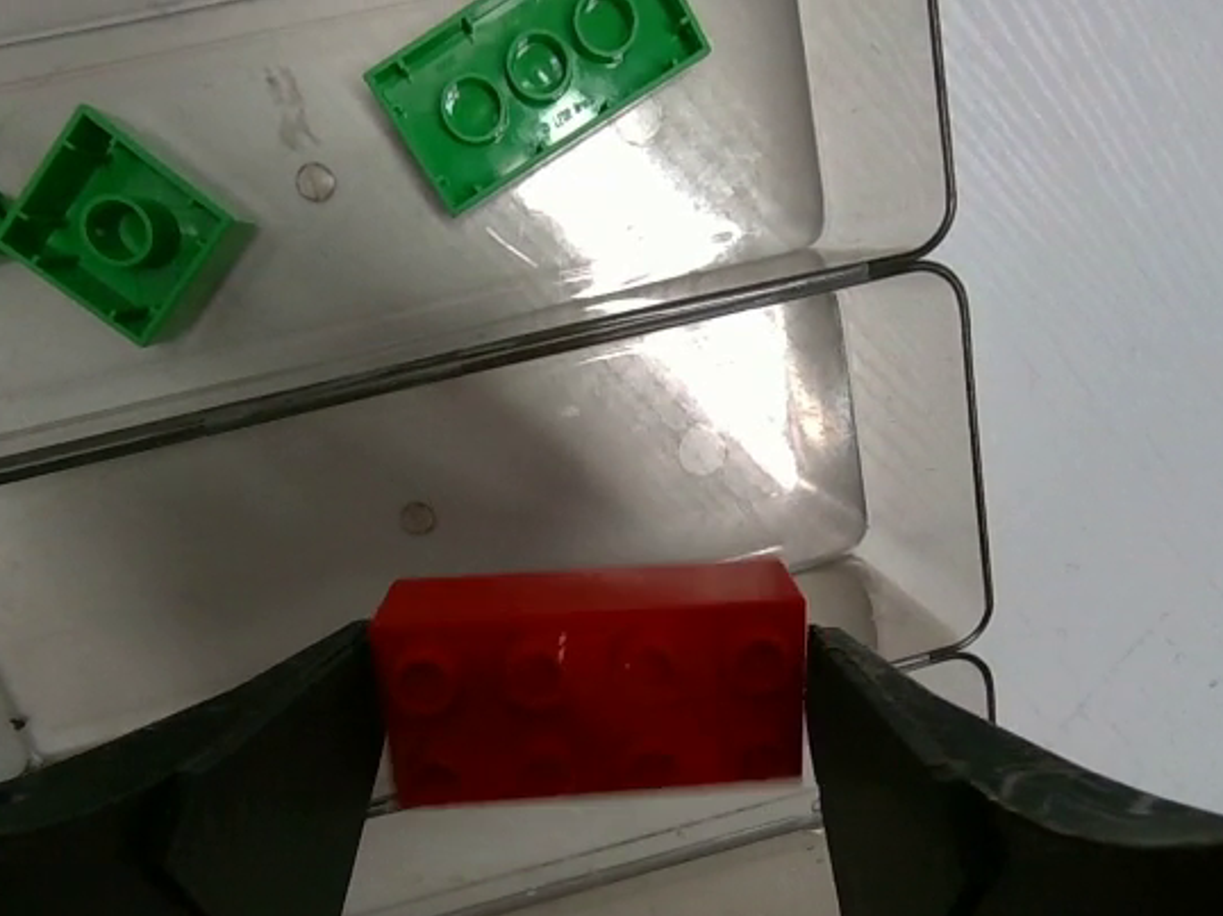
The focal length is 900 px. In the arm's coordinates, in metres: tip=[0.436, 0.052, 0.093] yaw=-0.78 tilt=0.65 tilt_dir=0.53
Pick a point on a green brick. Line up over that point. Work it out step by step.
Green brick: pixel (523, 71)
Spot straight below the gripper: (594, 645)
Error right in the picture ≈ -0.004 m
Error up in the picture ≈ 0.103 m
Picture right, in the arm's axes = (cos(yaw), sin(yaw)) = (cos(-0.78), sin(-0.78)) = (0.711, -0.703)
Picture up, in the arm's axes = (-sin(yaw), cos(yaw)) = (0.703, 0.711)
Move = error right * picture right + error up * picture up = -0.004 * (0.711, -0.703) + 0.103 * (0.703, 0.711) = (0.070, 0.076) m
Goal = tip + move = (0.436, 0.052) + (0.070, 0.076) = (0.506, 0.128) m
Length of the move = sqrt(0.070^2 + 0.076^2) = 0.103 m
Lined up before moving (within 0.02 m)? 0.103 >= 0.02, so no
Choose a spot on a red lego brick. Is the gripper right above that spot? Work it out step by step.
Red lego brick: pixel (646, 678)
Spot straight below the gripper: (594, 645)
Error right in the picture ≈ 0.006 m
Error up in the picture ≈ 0.000 m
Picture right, in the arm's axes = (cos(yaw), sin(yaw)) = (cos(-0.78), sin(-0.78)) = (0.711, -0.703)
Picture up, in the arm's axes = (-sin(yaw), cos(yaw)) = (0.703, 0.711)
Move = error right * picture right + error up * picture up = 0.006 * (0.711, -0.703) + 0.000 * (0.703, 0.711) = (0.004, -0.004) m
Goal = tip + move = (0.436, 0.052) + (0.004, -0.004) = (0.440, 0.048) m
Length of the move = sqrt(0.004^2 + (-0.004)^2) = 0.006 m
Lined up (within 0.02 m)? 0.006 < 0.02, so yes
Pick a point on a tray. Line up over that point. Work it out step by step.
Tray: pixel (767, 173)
Spot straight below the gripper: (594, 645)
Error right in the picture ≈ 0.052 m
Error up in the picture ≈ 0.085 m
Picture right, in the arm's axes = (cos(yaw), sin(yaw)) = (cos(-0.78), sin(-0.78)) = (0.711, -0.703)
Picture up, in the arm's axes = (-sin(yaw), cos(yaw)) = (0.703, 0.711)
Move = error right * picture right + error up * picture up = 0.052 * (0.711, -0.703) + 0.085 * (0.703, 0.711) = (0.097, 0.024) m
Goal = tip + move = (0.436, 0.052) + (0.097, 0.024) = (0.533, 0.076) m
Length of the move = sqrt(0.097^2 + 0.024^2) = 0.100 m
Lined up before moving (within 0.02 m)? 0.100 >= 0.02, so no
